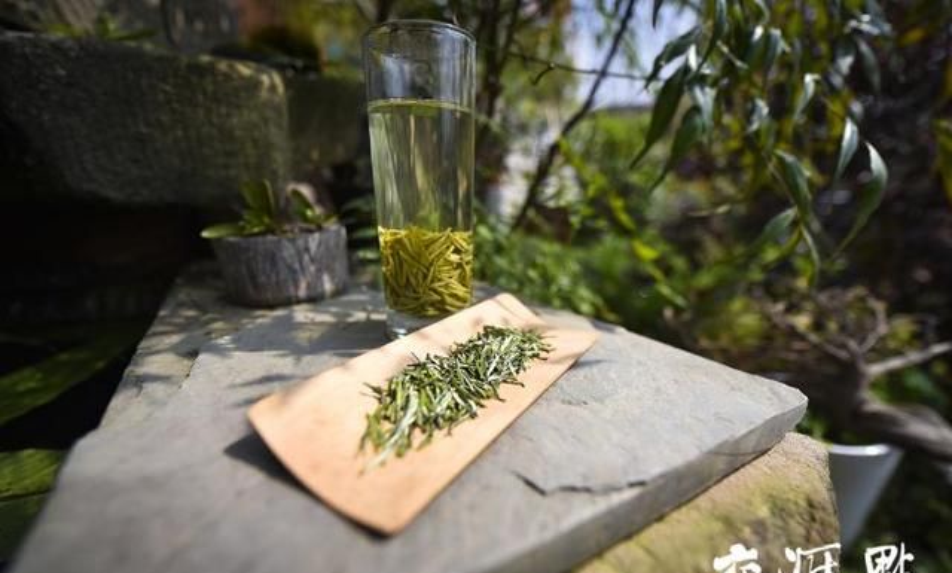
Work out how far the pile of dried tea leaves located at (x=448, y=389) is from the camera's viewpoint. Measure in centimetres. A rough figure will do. 24
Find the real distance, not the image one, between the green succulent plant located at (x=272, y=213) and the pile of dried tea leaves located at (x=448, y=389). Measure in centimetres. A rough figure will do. 21
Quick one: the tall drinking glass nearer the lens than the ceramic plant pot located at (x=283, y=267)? Yes.
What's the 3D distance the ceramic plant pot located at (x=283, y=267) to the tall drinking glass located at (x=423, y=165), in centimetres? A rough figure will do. 12
